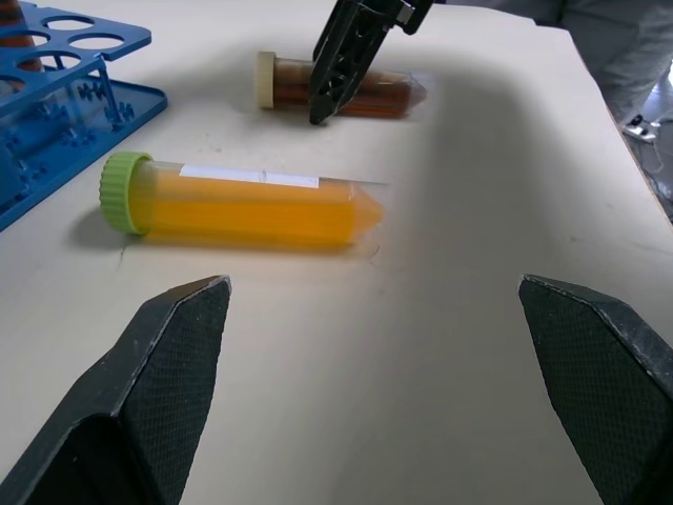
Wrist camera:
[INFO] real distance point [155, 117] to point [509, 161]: 0.225 metres
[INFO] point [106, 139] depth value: 0.235 metres
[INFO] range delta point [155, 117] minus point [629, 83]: -0.577 metres
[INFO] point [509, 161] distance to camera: 0.259 metres
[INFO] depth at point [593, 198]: 0.235 metres
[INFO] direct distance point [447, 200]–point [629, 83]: 0.885 metres
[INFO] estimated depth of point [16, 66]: 0.205 metres
